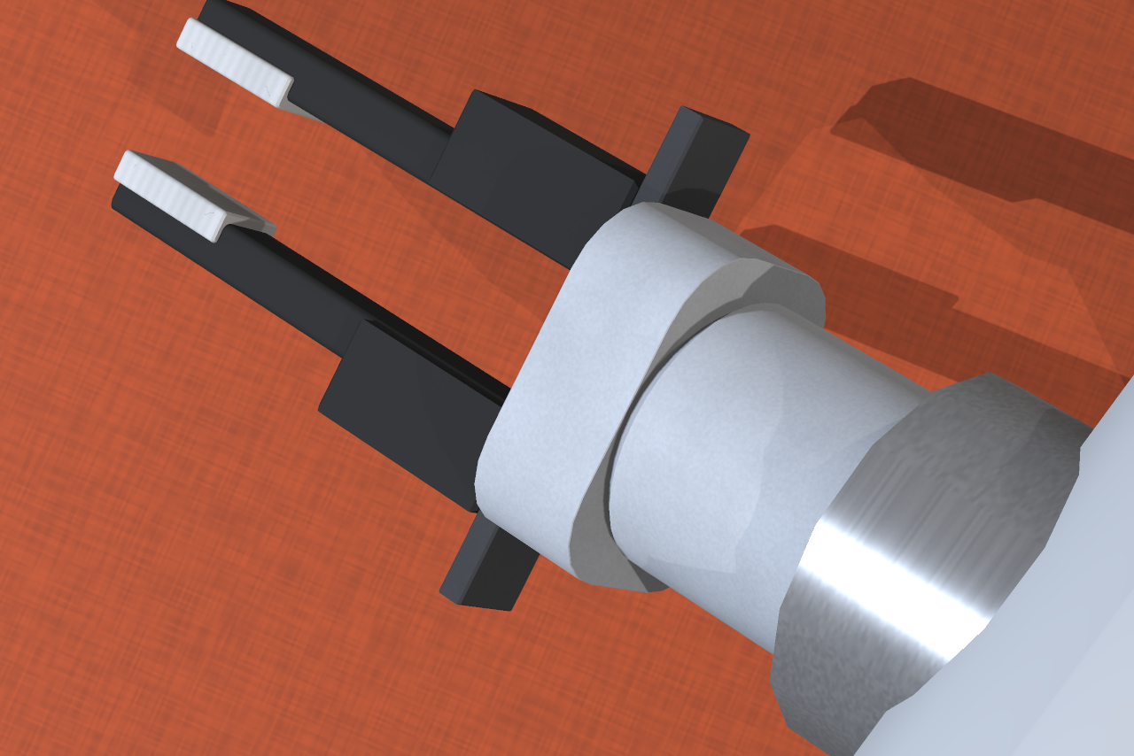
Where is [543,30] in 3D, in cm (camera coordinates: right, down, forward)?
(-0.6, -8.9, 89.6)

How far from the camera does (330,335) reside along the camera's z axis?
2.347ft

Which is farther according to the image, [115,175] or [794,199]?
[794,199]

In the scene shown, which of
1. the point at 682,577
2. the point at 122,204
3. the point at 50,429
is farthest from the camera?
the point at 50,429

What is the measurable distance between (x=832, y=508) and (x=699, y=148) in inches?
3.68

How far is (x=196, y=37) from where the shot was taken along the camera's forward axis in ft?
2.437

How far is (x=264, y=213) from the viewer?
0.888m

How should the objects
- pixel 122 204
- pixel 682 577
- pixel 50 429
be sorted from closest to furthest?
1. pixel 682 577
2. pixel 122 204
3. pixel 50 429

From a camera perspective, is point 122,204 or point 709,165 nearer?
point 709,165

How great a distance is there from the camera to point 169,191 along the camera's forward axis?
741 millimetres

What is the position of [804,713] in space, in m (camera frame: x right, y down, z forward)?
(0.043, 0.060, 0.628)

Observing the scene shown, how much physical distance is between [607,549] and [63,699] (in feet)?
0.803

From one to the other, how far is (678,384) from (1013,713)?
0.340 feet

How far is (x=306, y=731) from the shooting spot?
2.851 feet

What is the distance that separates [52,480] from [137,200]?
0.149 meters

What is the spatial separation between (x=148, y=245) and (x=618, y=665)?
0.523 ft

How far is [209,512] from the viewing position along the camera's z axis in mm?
877

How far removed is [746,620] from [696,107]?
275mm

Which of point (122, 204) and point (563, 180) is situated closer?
point (563, 180)

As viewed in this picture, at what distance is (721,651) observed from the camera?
0.873 meters

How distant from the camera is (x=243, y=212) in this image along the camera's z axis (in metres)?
0.742

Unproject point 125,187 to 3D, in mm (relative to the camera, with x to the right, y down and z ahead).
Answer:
(-95, -41, 750)

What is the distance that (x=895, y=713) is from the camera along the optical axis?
1.983 ft
